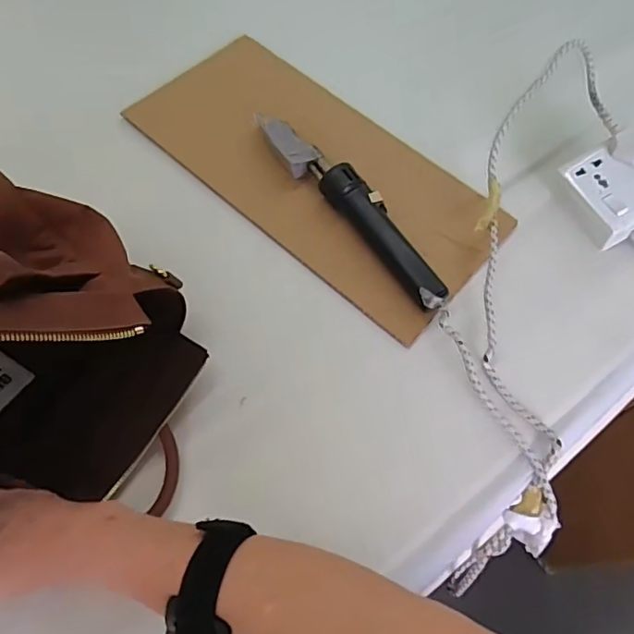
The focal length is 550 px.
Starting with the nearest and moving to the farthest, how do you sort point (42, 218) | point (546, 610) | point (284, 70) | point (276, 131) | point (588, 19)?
point (42, 218) → point (276, 131) → point (284, 70) → point (588, 19) → point (546, 610)

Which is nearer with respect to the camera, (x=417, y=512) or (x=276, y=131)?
(x=417, y=512)

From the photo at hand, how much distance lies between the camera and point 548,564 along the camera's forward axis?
1167mm

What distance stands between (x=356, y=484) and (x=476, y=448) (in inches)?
4.12

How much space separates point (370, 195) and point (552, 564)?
0.997 m

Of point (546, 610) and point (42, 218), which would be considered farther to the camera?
point (546, 610)

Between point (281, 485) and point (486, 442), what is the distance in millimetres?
173

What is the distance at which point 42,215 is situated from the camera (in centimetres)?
41.9

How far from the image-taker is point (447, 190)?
0.572 metres

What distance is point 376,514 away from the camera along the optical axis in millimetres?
451

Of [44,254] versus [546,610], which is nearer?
[44,254]

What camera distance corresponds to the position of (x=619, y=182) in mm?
540

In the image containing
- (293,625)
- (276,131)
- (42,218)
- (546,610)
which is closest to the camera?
(293,625)

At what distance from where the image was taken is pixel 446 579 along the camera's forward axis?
51.2 centimetres

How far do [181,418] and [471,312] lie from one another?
0.272 m

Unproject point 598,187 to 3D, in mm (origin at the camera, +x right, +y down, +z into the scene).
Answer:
(275, -127, 541)

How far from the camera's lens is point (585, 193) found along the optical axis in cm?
54.7

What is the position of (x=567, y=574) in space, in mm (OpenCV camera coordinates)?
(509, 522, 1123)

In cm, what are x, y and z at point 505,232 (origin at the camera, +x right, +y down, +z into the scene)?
(19.0, -8.6, 56.0)

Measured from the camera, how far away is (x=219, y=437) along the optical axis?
0.444 metres

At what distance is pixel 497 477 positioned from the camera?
462 millimetres

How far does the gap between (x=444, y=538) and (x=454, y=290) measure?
0.729ft

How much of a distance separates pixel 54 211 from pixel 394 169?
1.110ft
